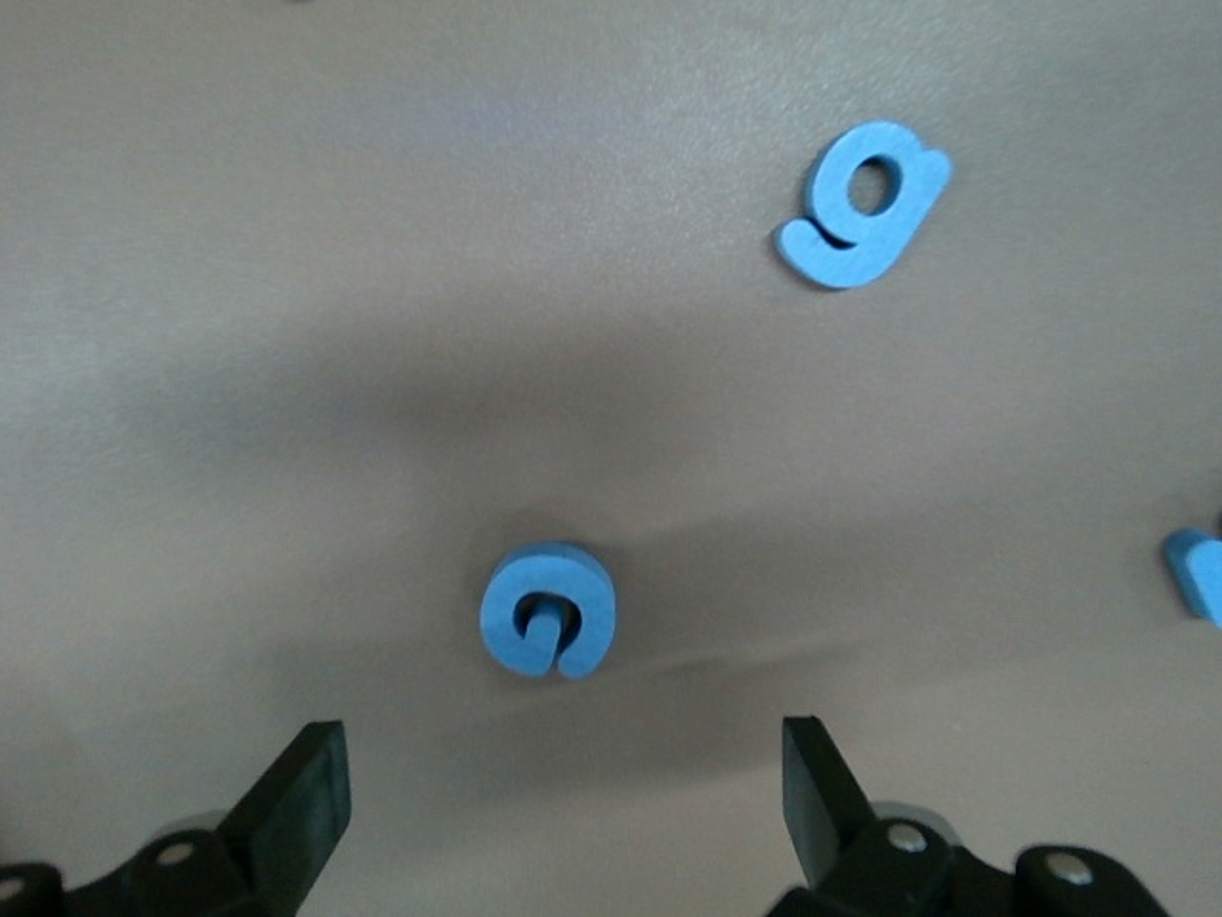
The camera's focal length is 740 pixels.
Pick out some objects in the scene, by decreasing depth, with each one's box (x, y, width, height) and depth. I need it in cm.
1. blue plastic piece: [481, 543, 136, 135]; 17.8 cm
2. blue plastic piece: [775, 120, 178, 168]; 15.3 cm

